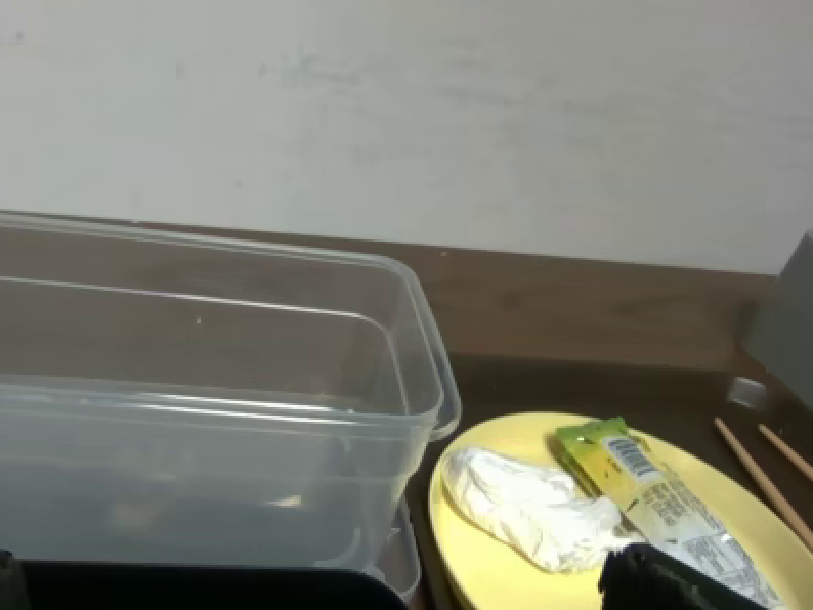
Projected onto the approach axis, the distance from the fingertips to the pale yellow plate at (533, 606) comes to 14cm.
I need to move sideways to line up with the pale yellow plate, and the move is 10cm right.
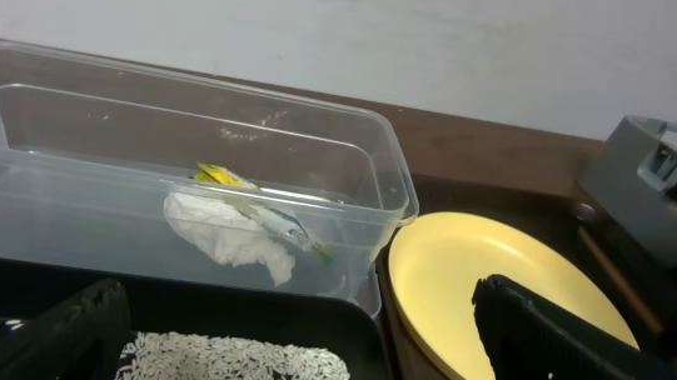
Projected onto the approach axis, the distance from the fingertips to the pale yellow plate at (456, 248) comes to 22cm.
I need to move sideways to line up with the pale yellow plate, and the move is 14cm right.
